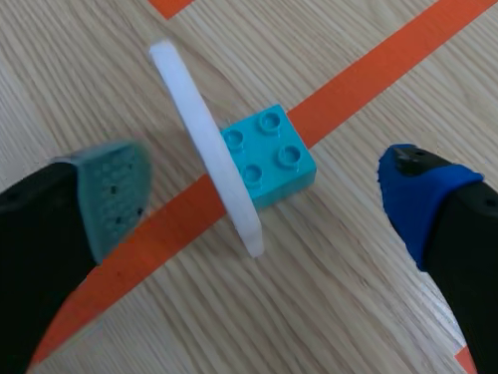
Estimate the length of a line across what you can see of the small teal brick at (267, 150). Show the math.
True size ≈ 3.4 cm
Edge pixels: (250, 116), (289, 193)
Size in the image = √((289 − 250)² + (193 − 116)²) = 86 px
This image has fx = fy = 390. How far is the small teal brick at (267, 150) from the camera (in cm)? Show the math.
Distance = focal length × true size ÷ size in the image = 390 × 3.4 ÷ 86 = 15.4 cm
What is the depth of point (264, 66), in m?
0.189
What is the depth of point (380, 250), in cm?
15.7
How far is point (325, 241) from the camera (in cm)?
15.9
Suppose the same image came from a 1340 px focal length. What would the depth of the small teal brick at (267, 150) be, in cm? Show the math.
Distance = focal length × true size ÷ size in the image = 1340 × 3.4 ÷ 86 = 53.0 cm
